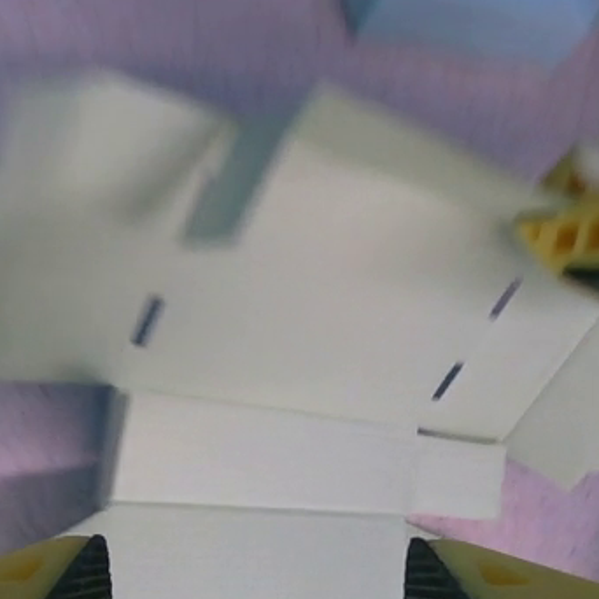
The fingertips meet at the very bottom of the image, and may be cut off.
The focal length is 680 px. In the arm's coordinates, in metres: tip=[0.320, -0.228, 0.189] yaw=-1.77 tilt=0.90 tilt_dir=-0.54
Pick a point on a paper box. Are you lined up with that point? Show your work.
Paper box: at (302, 291)
Where the gripper would land, going straight down: (67, 575)
Error right in the image ≈ 0.064 m
Error up in the image ≈ 0.098 m
Image right, in the arm's axes = (cos(yaw), sin(yaw)) = (cos(-1.77), sin(-1.77)) = (-0.198, -0.980)
Image up, in the arm's axes = (-sin(yaw), cos(yaw)) = (0.980, -0.198)
Move = error right × image right + error up × image up = 0.064 × (-0.198, -0.980) + 0.098 × (0.980, -0.198) = (0.083, -0.082) m
Target = tip + move = (0.320, -0.228) + (0.083, -0.082) = (0.403, -0.310) m
Distance to move = √(0.083² + (-0.082)²) = 0.117 m
Lined up (within 0.02 m)? 0.117 ≥ 0.02, so no
